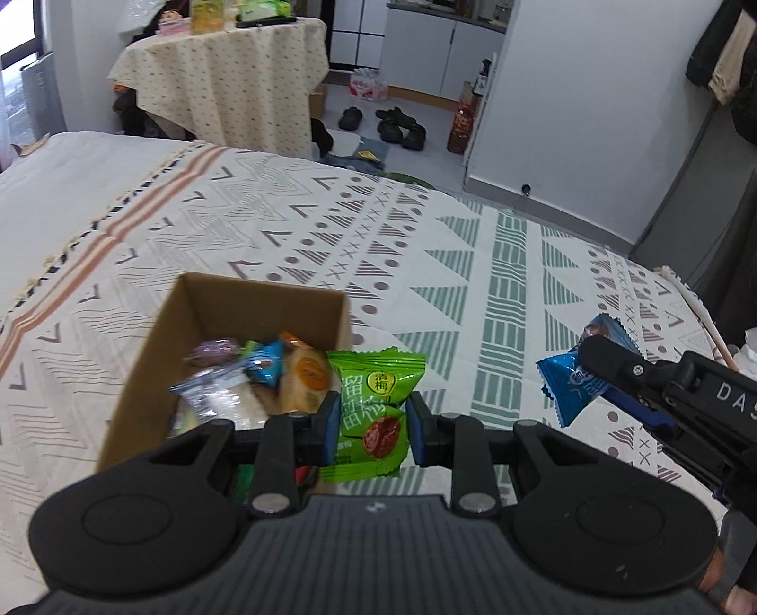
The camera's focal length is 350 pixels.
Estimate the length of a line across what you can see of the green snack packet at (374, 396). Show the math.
Real size ≈ 5.6 cm
Opposite edges: (369, 478), (377, 351)
Size in pixels = sqrt((377 - 369)^2 + (478 - 351)^2) = 127 px
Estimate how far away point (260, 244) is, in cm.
46.0
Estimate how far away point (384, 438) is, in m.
0.139
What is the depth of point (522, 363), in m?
0.378
